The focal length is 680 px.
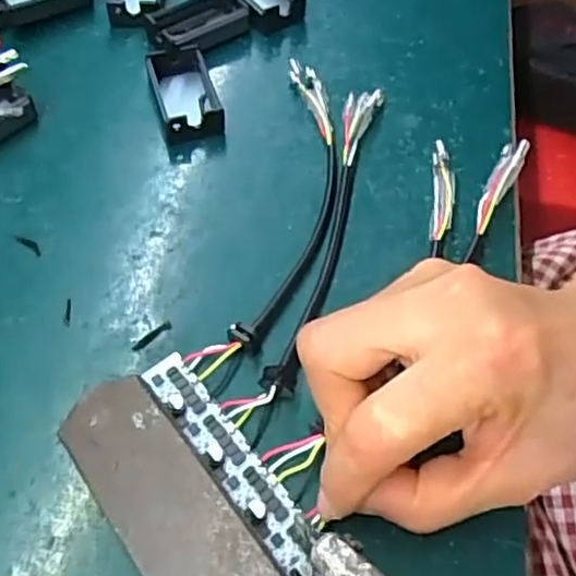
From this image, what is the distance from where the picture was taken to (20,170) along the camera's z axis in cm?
32.1

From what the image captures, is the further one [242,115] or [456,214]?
[242,115]

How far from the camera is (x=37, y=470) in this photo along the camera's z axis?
0.803ft

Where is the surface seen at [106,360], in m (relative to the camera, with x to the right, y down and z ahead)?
(-0.072, 0.029, 0.269)

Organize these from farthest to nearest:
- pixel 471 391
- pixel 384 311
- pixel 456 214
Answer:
pixel 456 214, pixel 384 311, pixel 471 391

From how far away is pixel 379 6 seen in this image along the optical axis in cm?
40.0

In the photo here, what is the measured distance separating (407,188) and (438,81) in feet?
0.267

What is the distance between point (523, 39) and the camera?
638 millimetres

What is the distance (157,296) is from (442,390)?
137mm

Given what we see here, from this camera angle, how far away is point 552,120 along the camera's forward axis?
0.650 meters

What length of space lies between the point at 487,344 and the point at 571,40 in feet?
1.848

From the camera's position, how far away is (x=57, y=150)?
0.330 meters

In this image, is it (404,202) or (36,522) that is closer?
(36,522)

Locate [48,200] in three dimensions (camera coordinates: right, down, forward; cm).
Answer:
(-11.2, -4.1, 31.2)

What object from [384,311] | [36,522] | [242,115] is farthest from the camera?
[242,115]

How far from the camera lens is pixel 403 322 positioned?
210 mm

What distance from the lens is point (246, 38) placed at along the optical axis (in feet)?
1.239

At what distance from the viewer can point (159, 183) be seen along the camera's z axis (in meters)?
0.319

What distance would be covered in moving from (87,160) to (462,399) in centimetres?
22.0

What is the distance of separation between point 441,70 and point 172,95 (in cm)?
14.8

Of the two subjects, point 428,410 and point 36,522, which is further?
point 36,522

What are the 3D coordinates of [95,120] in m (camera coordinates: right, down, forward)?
(-0.100, -0.087, 0.347)

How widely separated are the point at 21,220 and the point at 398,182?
0.177m
